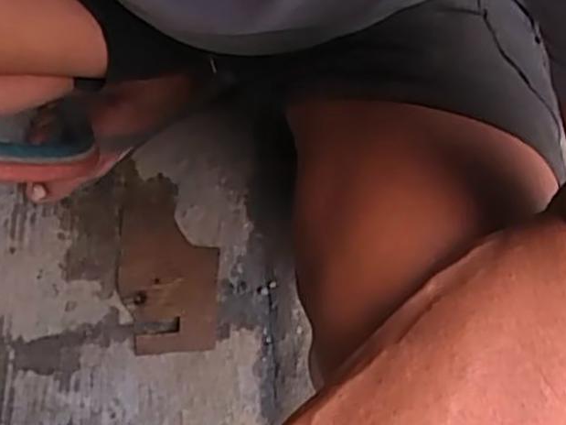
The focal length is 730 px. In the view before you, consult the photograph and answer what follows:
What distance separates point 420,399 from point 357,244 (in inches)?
3.92

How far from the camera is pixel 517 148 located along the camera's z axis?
34.4 cm

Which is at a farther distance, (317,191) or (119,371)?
(119,371)

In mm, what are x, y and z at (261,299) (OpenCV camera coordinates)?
(-20, 82, 689)

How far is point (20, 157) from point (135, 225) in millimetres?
272

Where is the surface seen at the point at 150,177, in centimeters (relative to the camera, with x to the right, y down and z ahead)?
(-13.4, -3.6, 74.8)

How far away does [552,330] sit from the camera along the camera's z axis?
225 millimetres

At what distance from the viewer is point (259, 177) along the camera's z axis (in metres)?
0.742

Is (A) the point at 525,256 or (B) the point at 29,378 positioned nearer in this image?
(A) the point at 525,256

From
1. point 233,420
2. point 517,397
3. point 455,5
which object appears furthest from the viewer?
point 233,420

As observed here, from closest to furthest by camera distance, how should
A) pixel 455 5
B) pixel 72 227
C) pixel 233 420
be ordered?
1. pixel 455 5
2. pixel 233 420
3. pixel 72 227

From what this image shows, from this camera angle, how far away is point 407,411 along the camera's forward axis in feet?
0.747

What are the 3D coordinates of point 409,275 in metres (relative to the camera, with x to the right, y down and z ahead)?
(0.051, 0.025, 0.293)

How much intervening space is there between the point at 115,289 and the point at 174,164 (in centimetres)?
14.1

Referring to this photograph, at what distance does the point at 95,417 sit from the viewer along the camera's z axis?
0.649 metres

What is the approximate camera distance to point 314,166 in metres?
0.377

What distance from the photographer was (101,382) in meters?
0.661

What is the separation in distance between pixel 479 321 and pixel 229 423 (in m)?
0.448

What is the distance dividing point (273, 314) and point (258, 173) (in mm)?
149

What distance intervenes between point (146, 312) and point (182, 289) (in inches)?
1.52

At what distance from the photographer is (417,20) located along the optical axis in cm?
41.5

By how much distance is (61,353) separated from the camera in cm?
67.5

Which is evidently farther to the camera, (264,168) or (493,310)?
(264,168)
